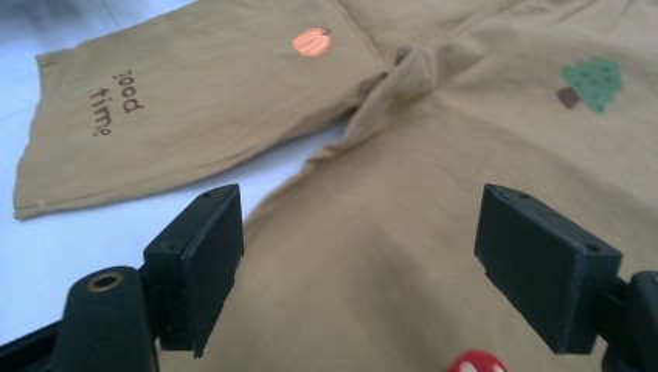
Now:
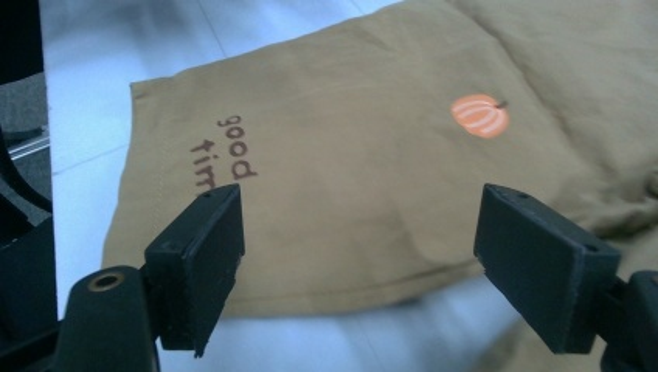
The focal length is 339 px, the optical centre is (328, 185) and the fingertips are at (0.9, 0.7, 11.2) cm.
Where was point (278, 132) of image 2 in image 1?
[161, 76]
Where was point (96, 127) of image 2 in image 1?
[7, 94]
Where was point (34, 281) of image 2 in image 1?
out of view
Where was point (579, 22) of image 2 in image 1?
out of view
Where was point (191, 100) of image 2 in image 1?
[90, 63]
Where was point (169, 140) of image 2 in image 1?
[72, 92]
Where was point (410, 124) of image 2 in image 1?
[262, 57]
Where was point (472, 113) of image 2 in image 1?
[306, 42]
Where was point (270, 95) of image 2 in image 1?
[156, 52]
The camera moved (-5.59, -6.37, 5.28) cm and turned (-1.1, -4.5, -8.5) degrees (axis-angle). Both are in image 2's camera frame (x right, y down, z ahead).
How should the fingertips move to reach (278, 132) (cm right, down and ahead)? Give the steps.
Same point in image 1: (161, 76)
Lens distortion: small
With the camera's turn undone = (161, 76) rotated by (1.1, 4.5, 8.5) degrees = (209, 51)
Shift in y = 51 - 132 = -81 px
Pixels from centre = 51 - 185 = -134 px
Depth = (focal length * move down - pixels from centre * move ahead) / shift = (339 * (-6.37) - (-134) * 5.28) / (-81) = (-2159.43 - (-707.52)) / (-81) = -1451.91 / (-81) = 17.9 cm
Right of the camera = (x - centre x) * depth / focal length = (278 - 328) * 17.9 / 339 = -2.6 cm
Down from the camera = (y - centre y) * depth / focal length = (132 - 185) * 17.9 / 339 = -2.8 cm
Offset = (right, down, depth) - fingertips = (-2.6, -2.8, 17.9) - (0.9, 0.7, 11.2) = (-3.5, -3.5, 6.7) cm
If I closed now, would that point be between the fingertips? no
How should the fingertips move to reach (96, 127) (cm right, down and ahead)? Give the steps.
Same point in image 1: (7, 94)
Lens distortion: small
With the camera's turn undone = (7, 94) rotated by (1.1, 4.5, 8.5) degrees = (68, 51)
Shift in y = 51 - 127 = -76 px
Pixels from centre = 51 - 185 = -134 px
Depth = (focal length * move down - pixels from centre * move ahead) / shift = (339 * (-6.37) - (-134) * 5.28) / (-76) = (-2159.43 - (-707.52)) / (-76) = -1451.91 / (-76) = 19.1 cm
Right of the camera = (x - centre x) * depth / focal length = (96 - 328) * 19.1 / 339 = -13.1 cm
Down from the camera = (y - centre y) * depth / focal length = (127 - 185) * 19.1 / 339 = -3.3 cm
Offset = (right, down, depth) - fingertips = (-13.1, -3.3, 19.1) - (0.9, 0.7, 11.2) = (-14.0, -4.0, 7.9) cm
If I closed now, would that point be between the fingertips? no
